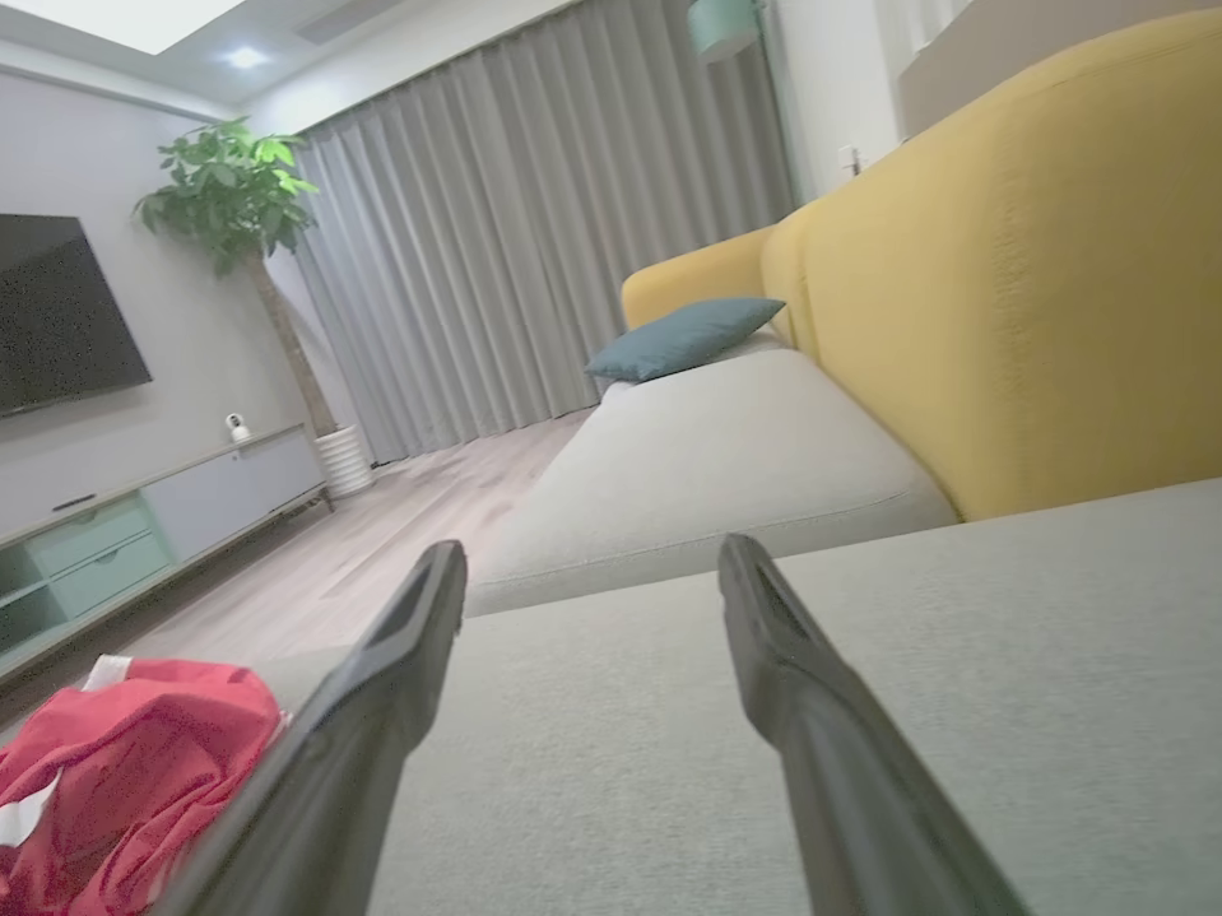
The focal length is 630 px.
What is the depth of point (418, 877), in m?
0.283
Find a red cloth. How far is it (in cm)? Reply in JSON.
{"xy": [156, 742], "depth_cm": 36.3}
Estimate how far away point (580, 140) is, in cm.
346.9
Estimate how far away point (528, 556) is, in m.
0.747
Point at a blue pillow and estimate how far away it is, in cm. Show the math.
Pixel: (665, 347)
Endpoints: (602, 376), (770, 299)
Size in pixels = sqrt((770 - 602)^2 + (376 - 299)^2) = 185 px
Actual size ≈ 52.4 cm
Depth = focal length * actual size / size in pixels = 630 * 52.4 / 185 = 178.4 cm
